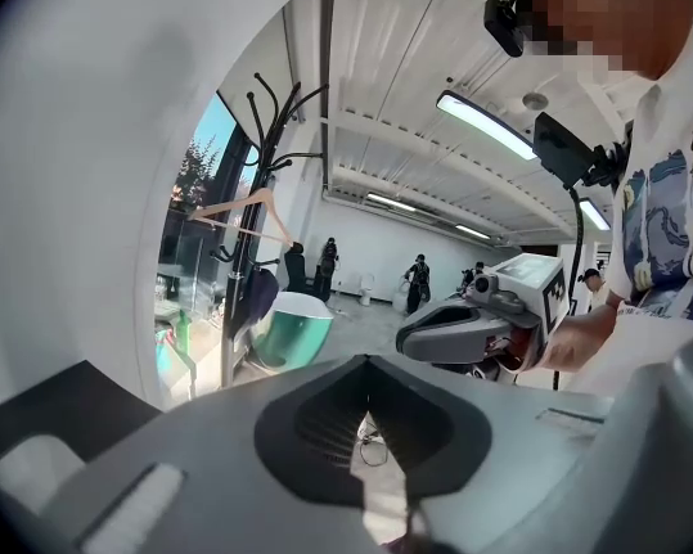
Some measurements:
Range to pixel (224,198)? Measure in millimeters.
About 1188 millimeters

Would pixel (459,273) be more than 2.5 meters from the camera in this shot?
Yes

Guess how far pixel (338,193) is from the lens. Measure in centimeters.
About 419 centimeters

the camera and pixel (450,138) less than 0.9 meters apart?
No

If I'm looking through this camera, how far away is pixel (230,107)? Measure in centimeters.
About 74 centimeters

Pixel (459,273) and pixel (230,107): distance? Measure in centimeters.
About 514 centimeters

